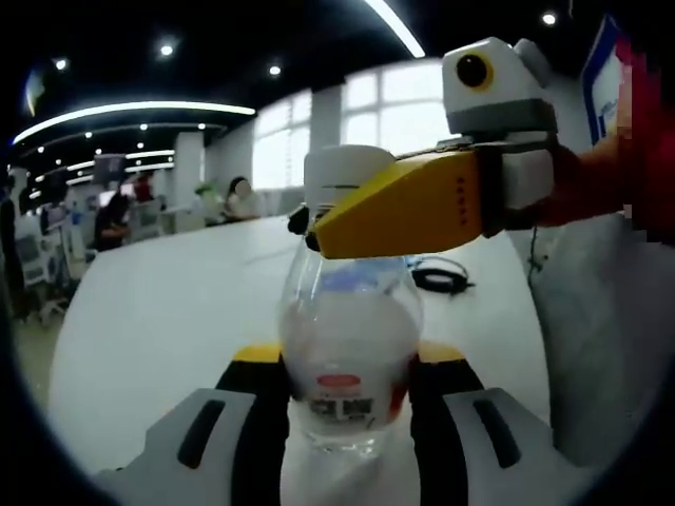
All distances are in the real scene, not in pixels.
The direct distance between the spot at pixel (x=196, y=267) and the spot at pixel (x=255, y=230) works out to 43.7cm.
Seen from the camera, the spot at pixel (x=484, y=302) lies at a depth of 30.2cm.
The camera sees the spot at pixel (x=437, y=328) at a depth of 25.0cm.
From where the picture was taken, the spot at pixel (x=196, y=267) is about 42.9cm away.
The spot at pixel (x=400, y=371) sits 7.9cm from the camera.
